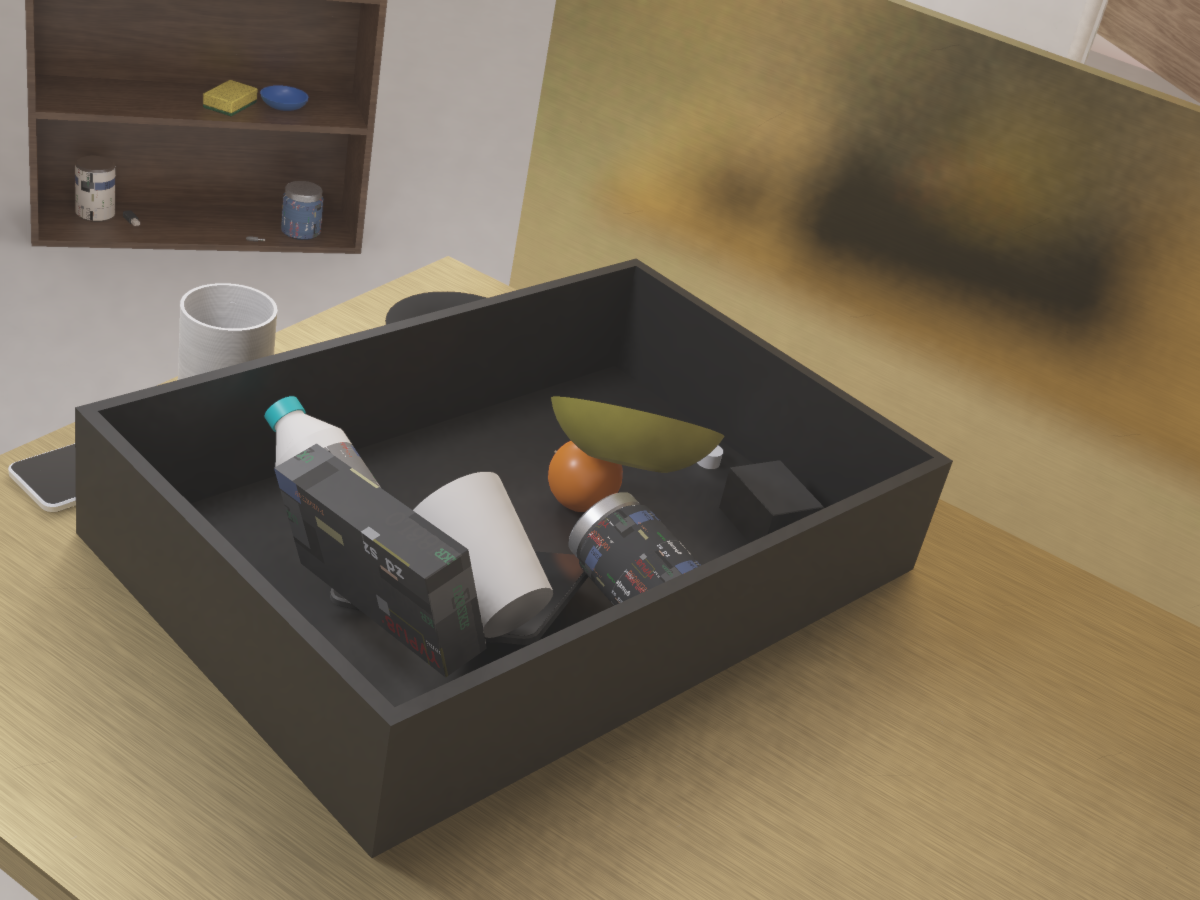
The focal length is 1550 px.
[INFO] the box at pixel x=765, y=499 distance from lens (m): 1.36
[INFO] depth of the bowl at pixel x=633, y=435 (m): 1.24
[INFO] camera range to the cup at pixel x=491, y=549 (m): 1.12
[INFO] measured depth of the point at x=102, y=467 (m): 1.16
[INFO] distance the bowl at pixel x=633, y=435 to the box at pixel x=765, y=499 (m): 0.18
[INFO] est. distance the cup at pixel x=491, y=549 to the point at x=1091, y=0 (m): 2.12
[INFO] nearer item, the point at x=395, y=485 vs the point at x=1091, y=0: point at x=395, y=485
[INFO] farther target (the point at x=705, y=452, the point at x=1106, y=233): point at x=1106, y=233
